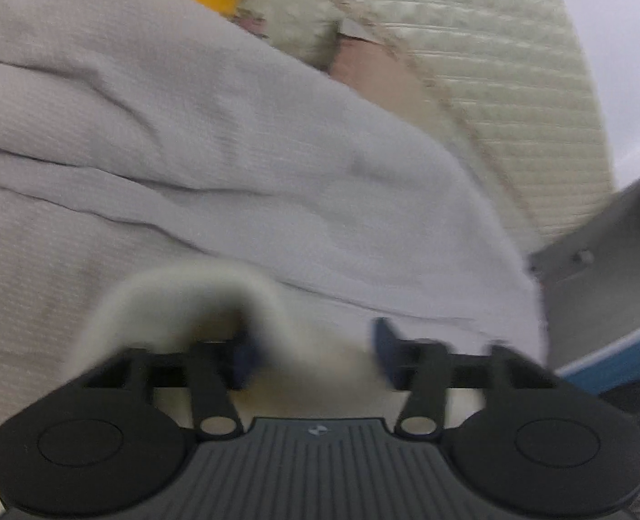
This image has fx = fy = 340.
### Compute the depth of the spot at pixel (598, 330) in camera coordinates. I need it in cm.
105.7 cm.

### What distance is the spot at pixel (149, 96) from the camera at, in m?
0.156 m or so.

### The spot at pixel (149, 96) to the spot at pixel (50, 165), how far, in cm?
Best guess: 6.7 cm.

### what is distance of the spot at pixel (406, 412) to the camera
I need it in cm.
Depth: 6.3 cm.

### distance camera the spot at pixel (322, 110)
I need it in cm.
Approximately 21.8 cm.

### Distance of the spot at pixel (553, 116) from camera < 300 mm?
no

